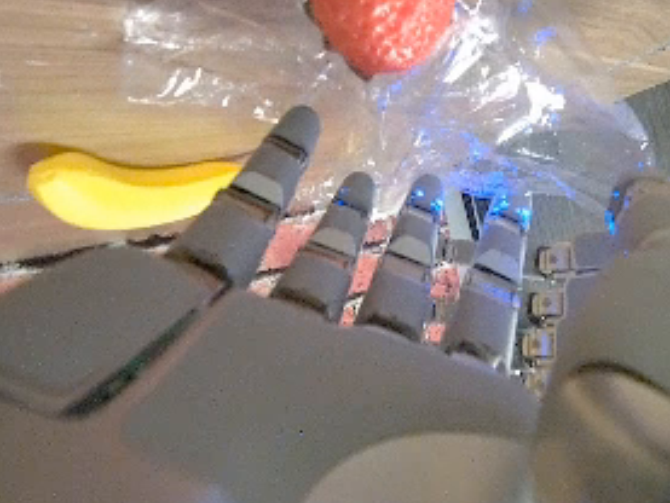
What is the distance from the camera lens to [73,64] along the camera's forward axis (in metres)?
0.202

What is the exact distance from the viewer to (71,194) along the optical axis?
29.2 cm

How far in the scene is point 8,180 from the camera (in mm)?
325

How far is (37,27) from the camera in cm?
17.5

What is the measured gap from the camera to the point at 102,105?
24.8 centimetres

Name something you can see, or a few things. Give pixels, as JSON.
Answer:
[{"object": "plastic wrap", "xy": [446, 85]}]

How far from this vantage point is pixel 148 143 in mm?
323

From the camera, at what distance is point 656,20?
32.1 centimetres

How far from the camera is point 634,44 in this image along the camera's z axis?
1.231ft
